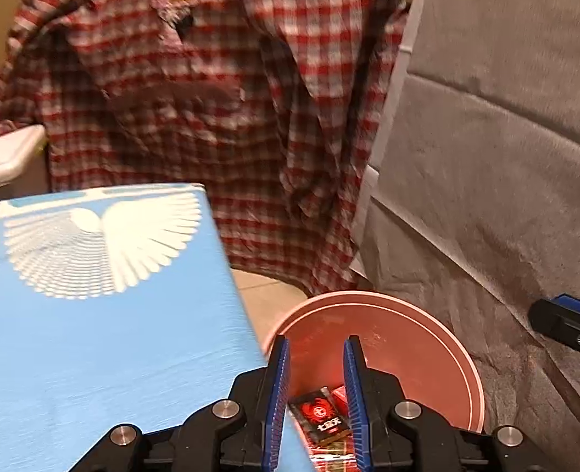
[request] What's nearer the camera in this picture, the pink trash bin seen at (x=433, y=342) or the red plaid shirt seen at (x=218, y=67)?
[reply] the pink trash bin
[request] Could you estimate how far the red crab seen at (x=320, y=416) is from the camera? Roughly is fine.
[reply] about 17 inches
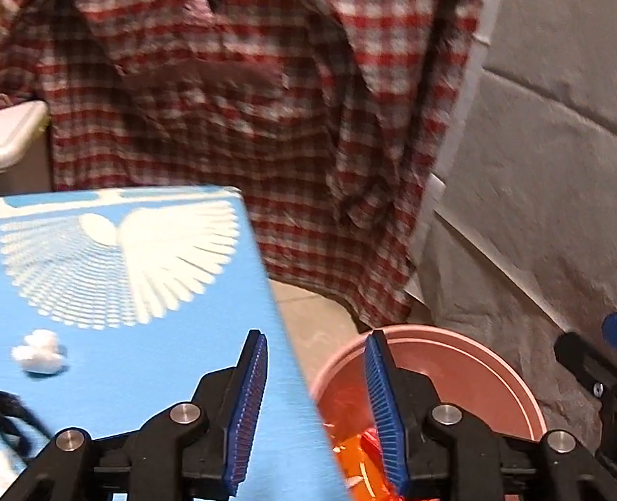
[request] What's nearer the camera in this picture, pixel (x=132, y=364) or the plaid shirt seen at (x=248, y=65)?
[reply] pixel (x=132, y=364)
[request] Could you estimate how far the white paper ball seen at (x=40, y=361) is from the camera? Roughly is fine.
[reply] about 9 inches
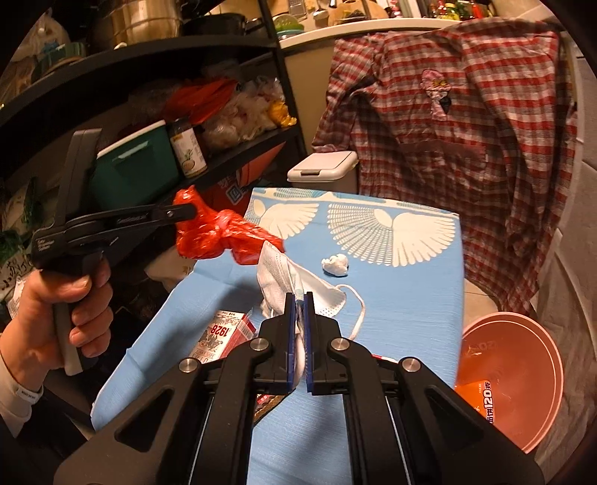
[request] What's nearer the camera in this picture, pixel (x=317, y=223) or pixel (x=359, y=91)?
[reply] pixel (x=317, y=223)
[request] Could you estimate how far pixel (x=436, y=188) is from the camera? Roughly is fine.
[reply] about 25 inches
